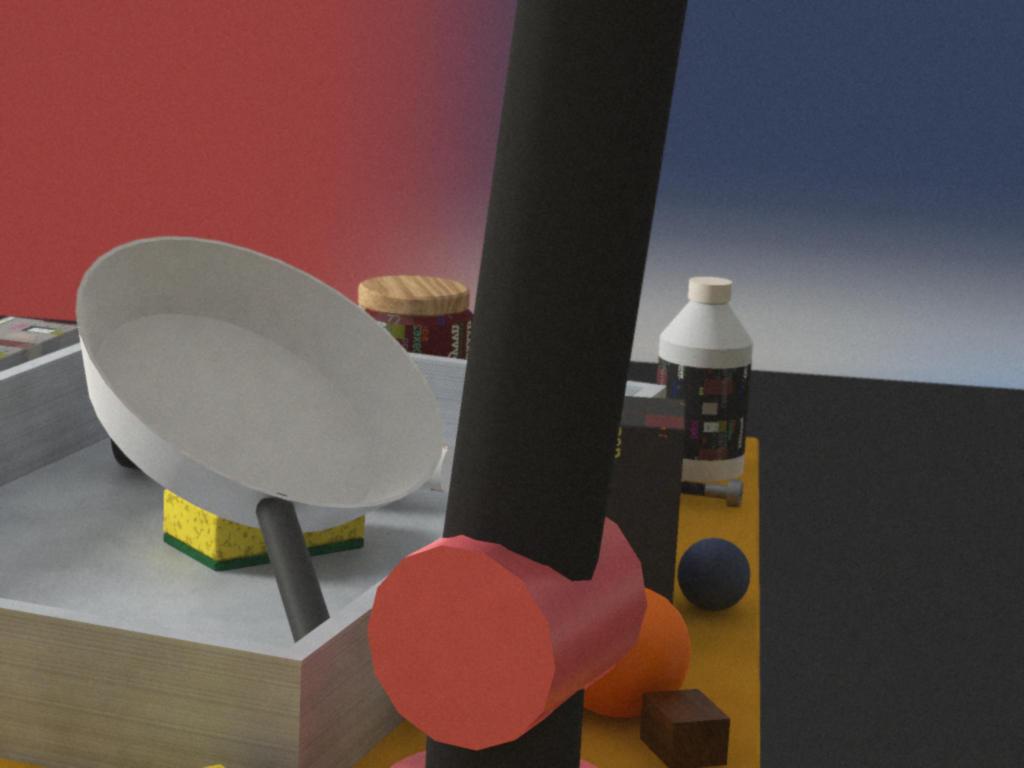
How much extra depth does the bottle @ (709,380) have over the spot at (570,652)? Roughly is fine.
My estimate is 0.7 m.
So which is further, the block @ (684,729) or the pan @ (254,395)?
The pan is deeper.
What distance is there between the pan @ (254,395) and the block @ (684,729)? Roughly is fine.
That's roughly 0.4 m.
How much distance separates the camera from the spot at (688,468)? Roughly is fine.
It's about 1.6 m away.
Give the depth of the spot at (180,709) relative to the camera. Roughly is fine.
Maybe 1.1 m.
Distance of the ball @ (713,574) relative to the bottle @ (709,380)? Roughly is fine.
approx 0.3 m
